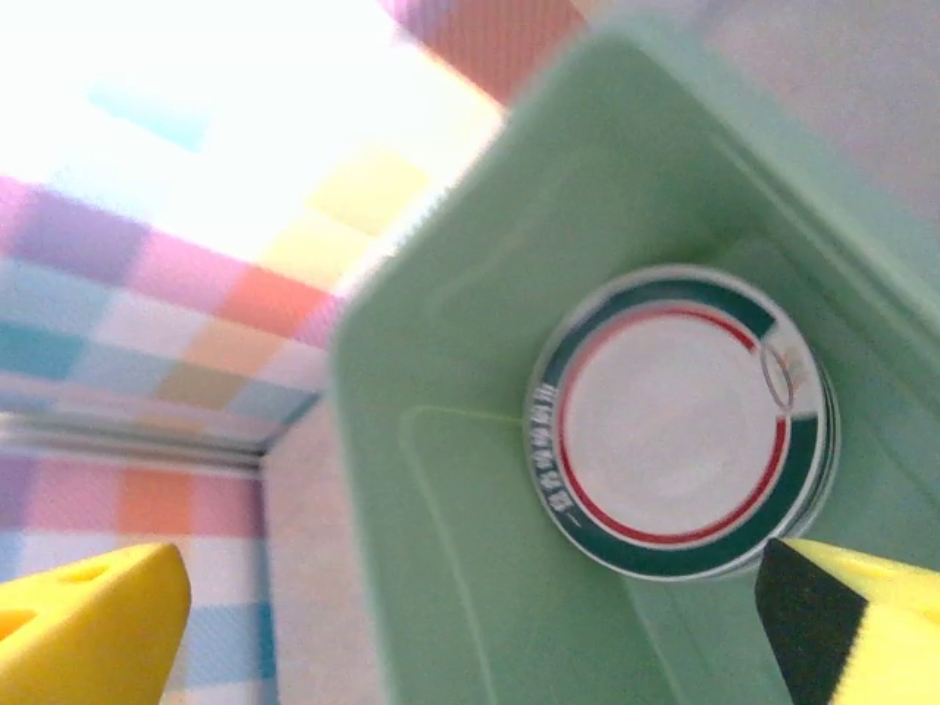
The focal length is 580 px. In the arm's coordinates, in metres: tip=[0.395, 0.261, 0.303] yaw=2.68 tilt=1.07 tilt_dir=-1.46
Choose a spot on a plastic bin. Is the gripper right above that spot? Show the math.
Plastic bin: at (641, 154)
Spot straight below the gripper: (883, 573)
Offset right in the image ≈ -0.037 m
Offset up in the image ≈ 0.206 m
Image right, in the arm's axes = (cos(yaw), sin(yaw)) = (cos(2.68), sin(2.68)) = (-0.895, 0.445)
Image up, in the arm's axes = (-sin(yaw), cos(yaw)) = (-0.445, -0.895)
Move = offset right × image right + offset up × image up = -0.037 × (-0.895, 0.445) + 0.206 × (-0.445, -0.895) = (-0.059, -0.201) m
New position = tip + move = (0.395, 0.261) + (-0.059, -0.201) = (0.336, 0.060) m
Length of the move = √((-0.059)² + (-0.201)²) = 0.209 m
Lined up (within 0.02 m)? 0.209 ≥ 0.02, so no
